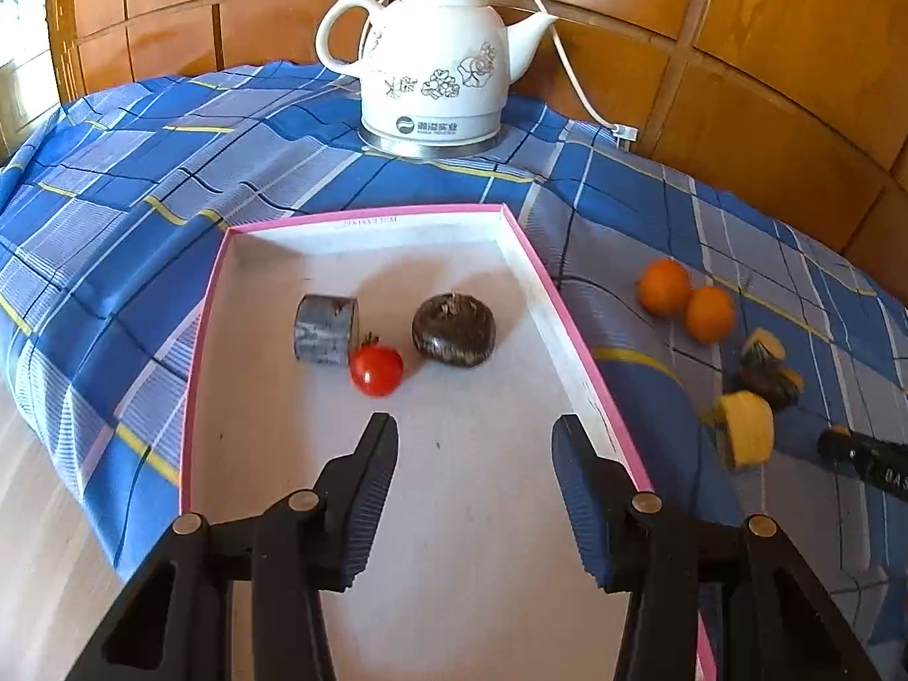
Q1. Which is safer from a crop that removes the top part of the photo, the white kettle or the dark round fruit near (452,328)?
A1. the dark round fruit

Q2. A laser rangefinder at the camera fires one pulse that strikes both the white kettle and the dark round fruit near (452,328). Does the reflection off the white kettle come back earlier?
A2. no

